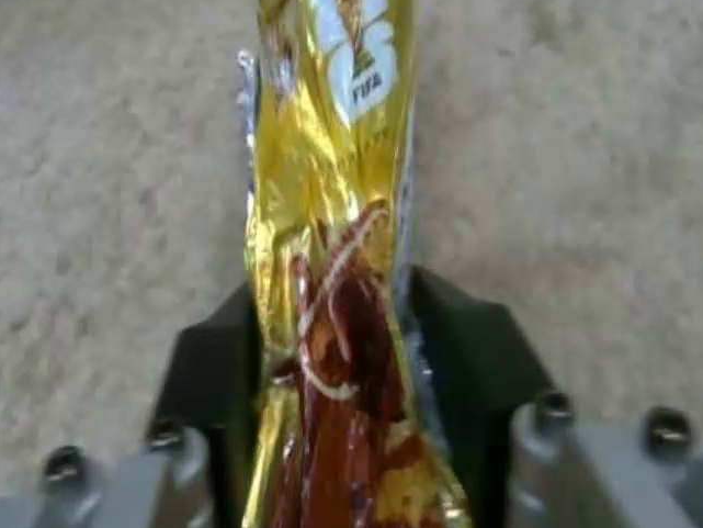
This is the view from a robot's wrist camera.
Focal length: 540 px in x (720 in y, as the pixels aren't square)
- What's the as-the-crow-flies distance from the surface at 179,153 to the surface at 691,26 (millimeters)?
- approx 145 mm
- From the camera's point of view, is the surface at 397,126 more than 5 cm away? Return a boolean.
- true
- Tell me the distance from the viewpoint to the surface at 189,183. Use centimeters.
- Maybe 14.8 cm.
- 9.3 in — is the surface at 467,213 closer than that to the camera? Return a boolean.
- true
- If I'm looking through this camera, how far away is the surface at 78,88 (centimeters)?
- Around 16.7 cm.
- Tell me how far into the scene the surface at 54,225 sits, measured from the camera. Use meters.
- I'd estimate 0.146 m.
